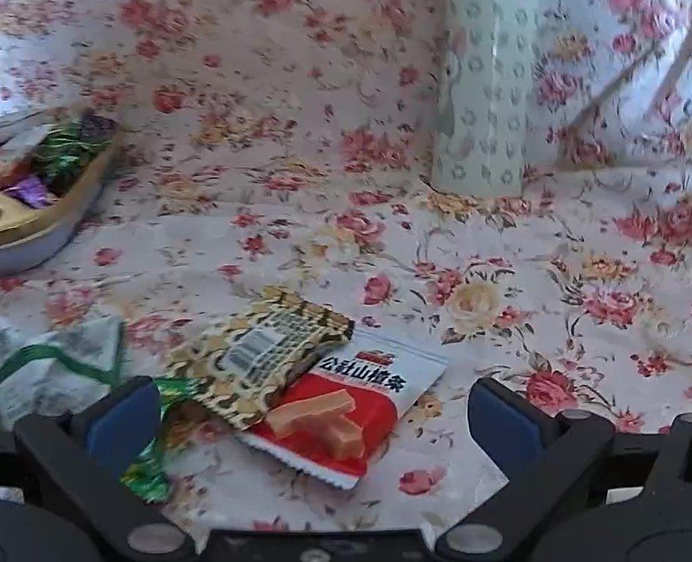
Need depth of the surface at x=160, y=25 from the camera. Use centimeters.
35.8cm

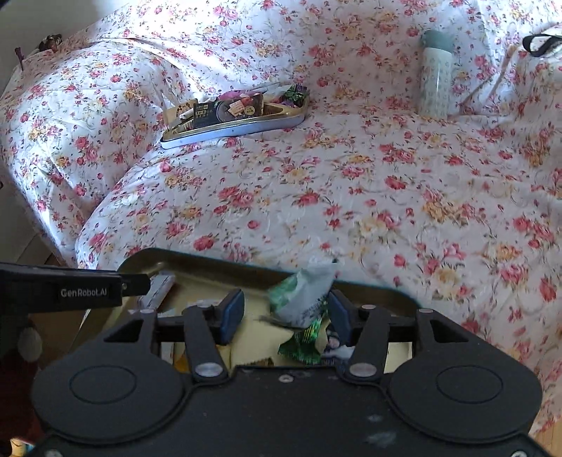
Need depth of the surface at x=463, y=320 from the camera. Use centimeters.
17.0cm

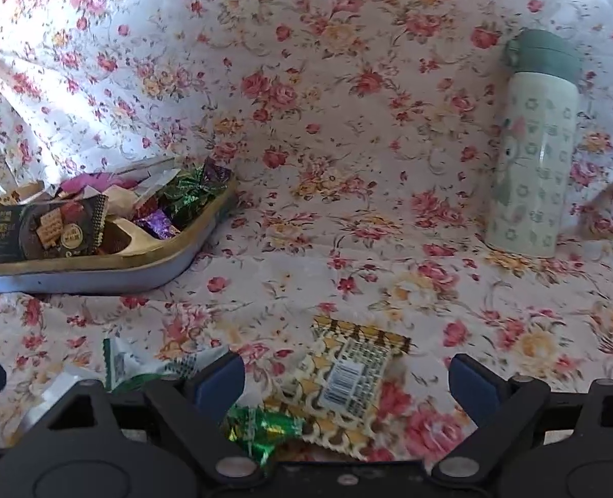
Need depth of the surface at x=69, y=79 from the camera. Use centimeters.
36.3cm

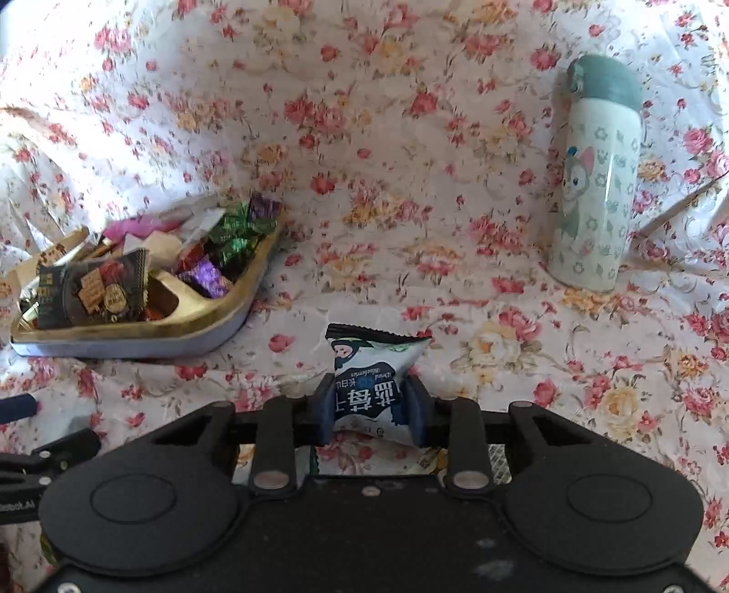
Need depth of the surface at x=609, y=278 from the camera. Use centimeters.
21.9cm

